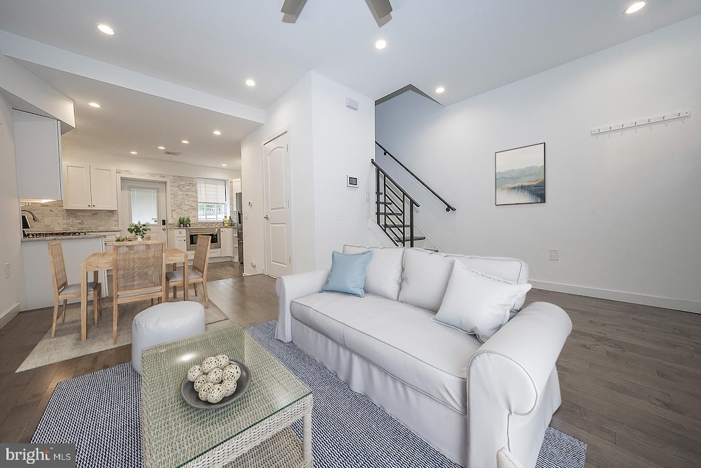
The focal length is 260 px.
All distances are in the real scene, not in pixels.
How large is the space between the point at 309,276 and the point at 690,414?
7.72ft

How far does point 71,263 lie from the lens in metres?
3.43

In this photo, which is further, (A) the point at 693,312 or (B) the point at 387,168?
(B) the point at 387,168

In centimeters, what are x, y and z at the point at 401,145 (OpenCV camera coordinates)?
(100, -172, 506)

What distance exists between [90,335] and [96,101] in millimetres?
3159

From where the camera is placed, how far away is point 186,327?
1.75m

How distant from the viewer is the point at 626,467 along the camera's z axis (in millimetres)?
1057

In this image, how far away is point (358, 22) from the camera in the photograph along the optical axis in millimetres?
2504

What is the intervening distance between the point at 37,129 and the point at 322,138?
3462 millimetres

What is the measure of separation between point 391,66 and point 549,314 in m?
3.22

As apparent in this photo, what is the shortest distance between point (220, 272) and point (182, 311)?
151 inches

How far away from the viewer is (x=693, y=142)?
262cm

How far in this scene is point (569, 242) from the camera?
3.34 m

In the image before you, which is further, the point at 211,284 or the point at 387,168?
the point at 387,168

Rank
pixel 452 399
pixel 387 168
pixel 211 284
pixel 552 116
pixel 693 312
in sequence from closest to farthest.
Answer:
1. pixel 452 399
2. pixel 693 312
3. pixel 552 116
4. pixel 211 284
5. pixel 387 168

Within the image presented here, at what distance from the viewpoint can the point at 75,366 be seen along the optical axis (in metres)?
1.83

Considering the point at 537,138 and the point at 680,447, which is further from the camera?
the point at 537,138

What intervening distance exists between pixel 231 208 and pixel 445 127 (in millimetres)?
6294

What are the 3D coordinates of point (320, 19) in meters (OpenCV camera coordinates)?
(-0.29, -2.04, 2.46)

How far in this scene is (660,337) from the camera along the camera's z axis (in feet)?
7.02

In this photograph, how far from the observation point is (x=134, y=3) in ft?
7.39

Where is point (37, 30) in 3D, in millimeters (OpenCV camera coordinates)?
(-3071, -1998, 2547)

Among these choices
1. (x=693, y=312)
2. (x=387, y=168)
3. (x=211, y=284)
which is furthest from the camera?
(x=387, y=168)
